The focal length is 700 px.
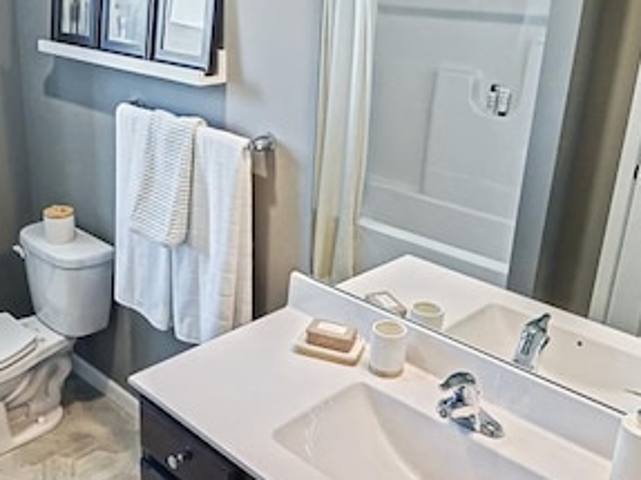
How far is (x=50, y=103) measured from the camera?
8.47 feet

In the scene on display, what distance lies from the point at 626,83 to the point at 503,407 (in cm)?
68

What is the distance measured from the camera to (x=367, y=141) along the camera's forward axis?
66.6 inches

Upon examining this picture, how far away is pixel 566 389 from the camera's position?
56.6 inches

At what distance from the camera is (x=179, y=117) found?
79.9 inches

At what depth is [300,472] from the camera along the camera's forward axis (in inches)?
50.4

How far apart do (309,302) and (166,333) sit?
2.56ft

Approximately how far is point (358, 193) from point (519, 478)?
720mm

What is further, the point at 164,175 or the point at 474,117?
the point at 164,175

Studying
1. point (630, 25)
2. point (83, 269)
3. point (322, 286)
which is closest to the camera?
point (630, 25)

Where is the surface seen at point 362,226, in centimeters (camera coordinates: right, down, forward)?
(10, -4, 175)

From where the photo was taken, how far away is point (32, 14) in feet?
8.24

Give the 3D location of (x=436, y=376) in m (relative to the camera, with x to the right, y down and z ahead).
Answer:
(0.25, 0.30, 1.61)

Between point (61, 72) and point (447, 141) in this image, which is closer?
point (447, 141)

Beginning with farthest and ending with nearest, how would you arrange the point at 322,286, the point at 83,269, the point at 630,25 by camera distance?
the point at 83,269 → the point at 322,286 → the point at 630,25

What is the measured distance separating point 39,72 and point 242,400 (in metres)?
1.76

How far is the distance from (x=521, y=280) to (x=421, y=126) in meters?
0.39

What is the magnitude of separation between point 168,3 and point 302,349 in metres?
1.07

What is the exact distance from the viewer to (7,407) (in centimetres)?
246

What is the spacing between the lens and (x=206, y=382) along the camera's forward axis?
1499 mm

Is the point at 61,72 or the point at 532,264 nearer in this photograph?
the point at 532,264

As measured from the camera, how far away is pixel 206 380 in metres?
1.51

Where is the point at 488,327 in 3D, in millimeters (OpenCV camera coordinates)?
(348, 182, 1566)
